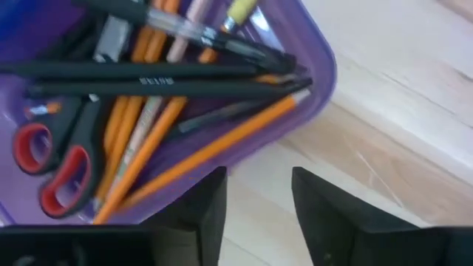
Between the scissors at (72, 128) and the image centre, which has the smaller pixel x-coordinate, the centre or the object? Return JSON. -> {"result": "the object"}
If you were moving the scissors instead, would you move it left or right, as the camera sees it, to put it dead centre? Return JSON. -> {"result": "right"}
